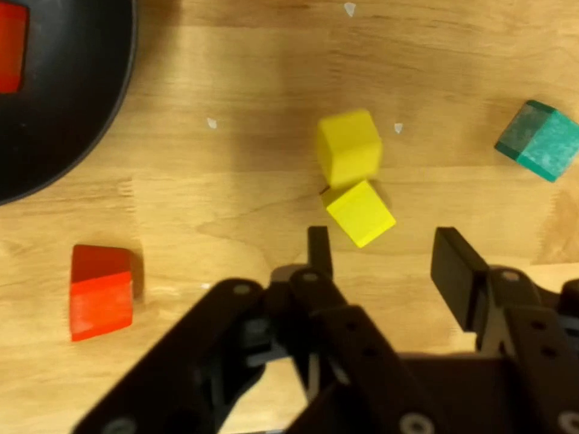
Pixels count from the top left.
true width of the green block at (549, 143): 40 millimetres
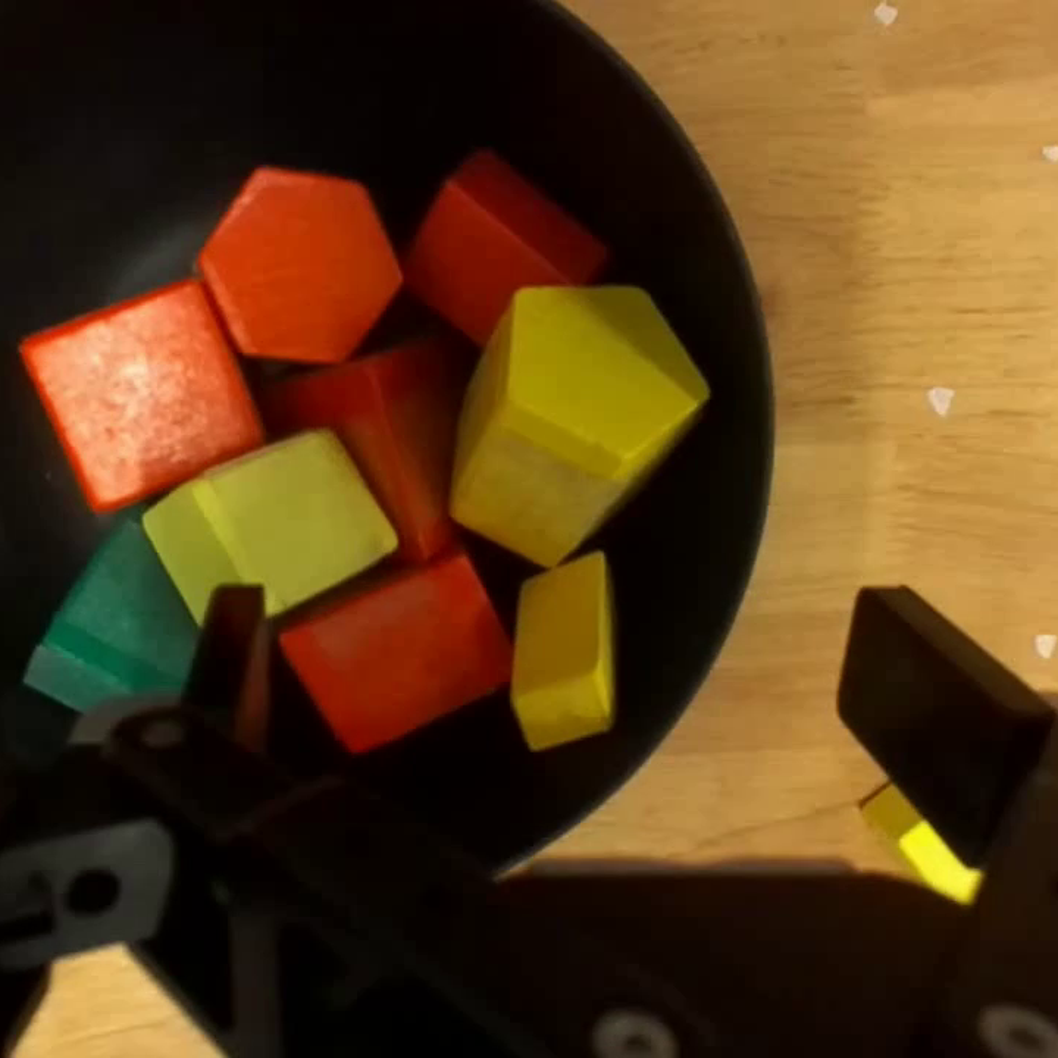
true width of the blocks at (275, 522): 29 millimetres
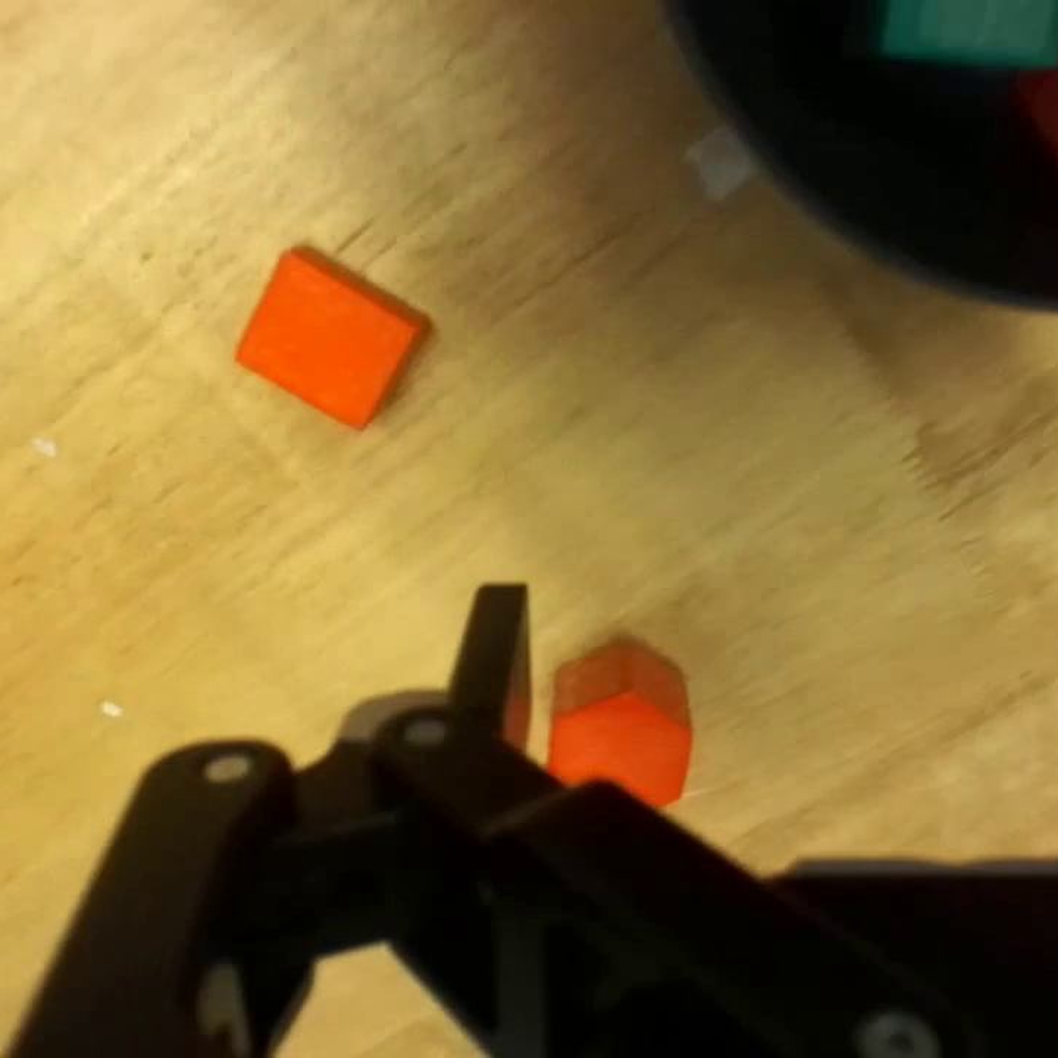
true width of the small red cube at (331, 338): 35 millimetres
